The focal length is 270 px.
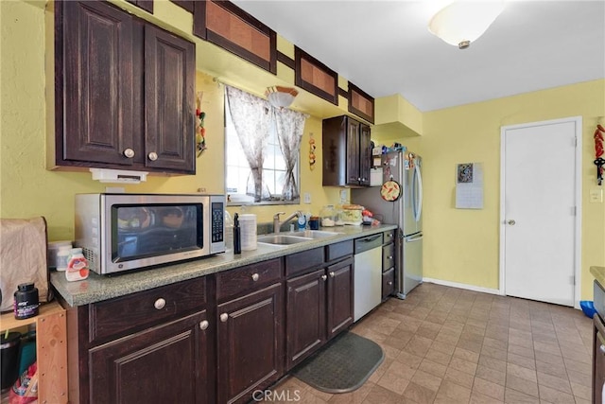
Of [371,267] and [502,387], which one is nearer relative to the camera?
[502,387]

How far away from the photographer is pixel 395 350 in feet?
7.06

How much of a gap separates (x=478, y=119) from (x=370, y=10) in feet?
8.28

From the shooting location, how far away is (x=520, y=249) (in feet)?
10.6

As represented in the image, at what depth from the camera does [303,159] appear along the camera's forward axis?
9.76ft

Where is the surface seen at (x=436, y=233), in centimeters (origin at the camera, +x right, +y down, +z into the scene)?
(187, 44, 384)

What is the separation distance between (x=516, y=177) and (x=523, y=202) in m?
0.31

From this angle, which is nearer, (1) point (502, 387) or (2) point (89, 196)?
(2) point (89, 196)

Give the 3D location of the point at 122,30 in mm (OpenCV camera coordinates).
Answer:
(-840, -798, 1281)

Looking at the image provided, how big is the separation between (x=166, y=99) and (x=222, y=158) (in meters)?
0.72

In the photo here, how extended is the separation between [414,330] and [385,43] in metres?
2.44

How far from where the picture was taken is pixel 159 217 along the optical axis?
4.21ft

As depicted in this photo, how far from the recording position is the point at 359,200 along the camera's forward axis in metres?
3.57

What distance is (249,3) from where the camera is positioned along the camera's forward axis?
1674 millimetres

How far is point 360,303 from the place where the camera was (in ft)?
8.34

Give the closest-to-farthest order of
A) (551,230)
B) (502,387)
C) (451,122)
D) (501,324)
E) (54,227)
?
1. (54,227)
2. (502,387)
3. (501,324)
4. (551,230)
5. (451,122)

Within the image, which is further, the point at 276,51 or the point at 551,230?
the point at 551,230

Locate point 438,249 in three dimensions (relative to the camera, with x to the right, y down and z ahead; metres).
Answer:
(1.88, 0.66, 3.82)

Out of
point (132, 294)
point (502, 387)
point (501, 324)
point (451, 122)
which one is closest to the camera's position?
point (132, 294)

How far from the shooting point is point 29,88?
4.20 feet

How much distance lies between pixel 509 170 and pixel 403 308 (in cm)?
209

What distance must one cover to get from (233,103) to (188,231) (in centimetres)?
121

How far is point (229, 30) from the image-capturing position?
1.67m
